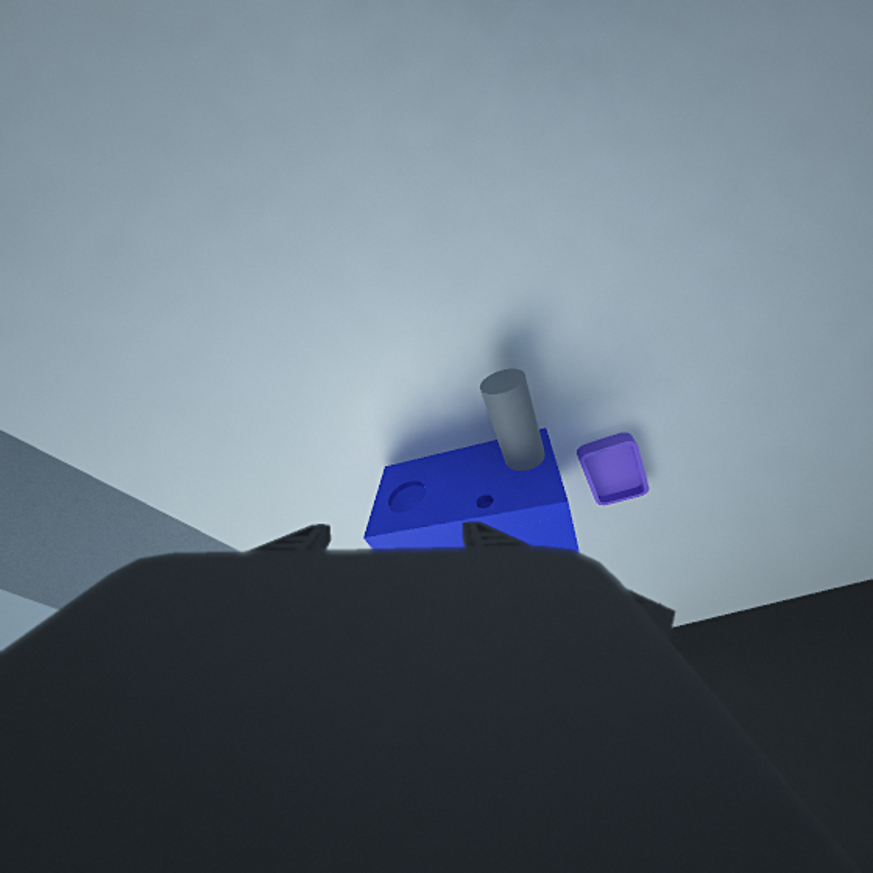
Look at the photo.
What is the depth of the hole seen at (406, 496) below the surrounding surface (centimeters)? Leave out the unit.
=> 0.5
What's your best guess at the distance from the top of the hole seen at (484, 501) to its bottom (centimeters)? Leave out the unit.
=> 0.8
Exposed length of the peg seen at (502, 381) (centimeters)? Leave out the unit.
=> 6.8
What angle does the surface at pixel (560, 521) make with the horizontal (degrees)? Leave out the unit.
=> 0
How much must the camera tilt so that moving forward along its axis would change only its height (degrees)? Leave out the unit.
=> 38
